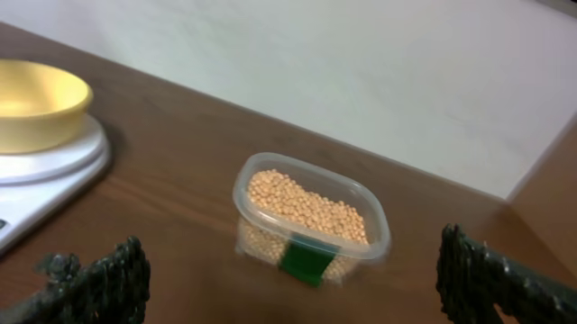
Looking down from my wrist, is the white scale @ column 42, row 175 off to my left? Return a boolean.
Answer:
true
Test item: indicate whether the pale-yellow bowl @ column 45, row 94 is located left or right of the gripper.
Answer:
left
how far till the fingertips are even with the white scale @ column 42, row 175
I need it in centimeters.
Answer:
15.6 cm
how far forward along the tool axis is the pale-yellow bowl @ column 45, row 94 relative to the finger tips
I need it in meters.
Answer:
0.241 m
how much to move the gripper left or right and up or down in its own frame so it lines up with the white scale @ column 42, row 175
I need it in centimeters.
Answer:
left 21.7 cm and down 4.9 cm
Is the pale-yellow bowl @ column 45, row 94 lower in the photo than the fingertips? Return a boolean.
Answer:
false
